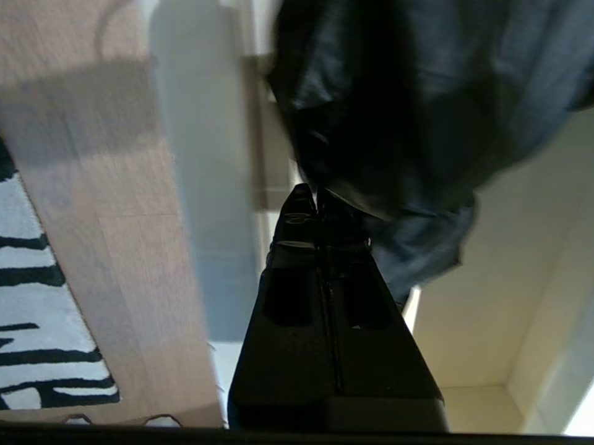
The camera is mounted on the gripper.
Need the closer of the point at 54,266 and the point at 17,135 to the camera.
the point at 17,135
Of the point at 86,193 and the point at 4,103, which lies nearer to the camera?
the point at 4,103
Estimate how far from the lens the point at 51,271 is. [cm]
60.0 centimeters
